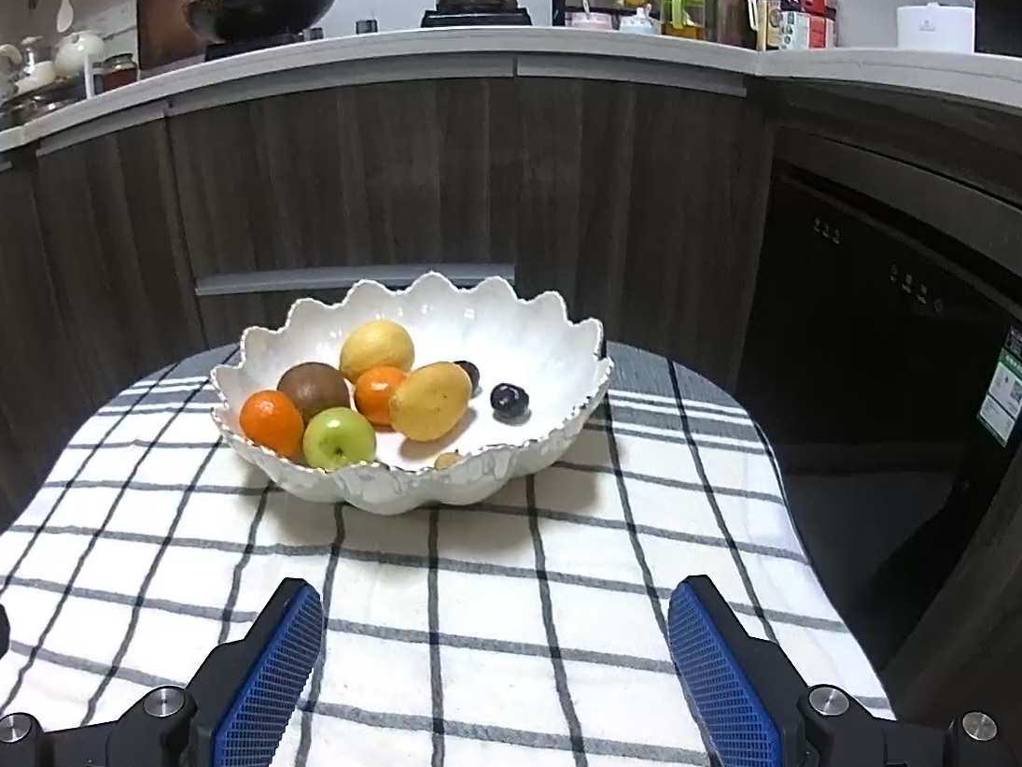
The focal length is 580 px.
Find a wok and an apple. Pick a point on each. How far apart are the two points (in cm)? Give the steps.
Wok: pixel (259, 12), depth ≈ 81.3 cm
Apple: pixel (337, 438), depth ≈ 35.1 cm
Offset across the image ≈ 87.1 cm
Depth offset = 81.3 - 35.1 = 46.2 cm
Total distance = √(offset across the image² + depth offset²) = √(87.1² + 46.2²) = 98.6 cm
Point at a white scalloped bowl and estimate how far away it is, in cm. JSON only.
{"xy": [519, 341], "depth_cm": 48.1}
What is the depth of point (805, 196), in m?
0.64
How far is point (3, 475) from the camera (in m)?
0.82
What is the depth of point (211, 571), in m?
0.31
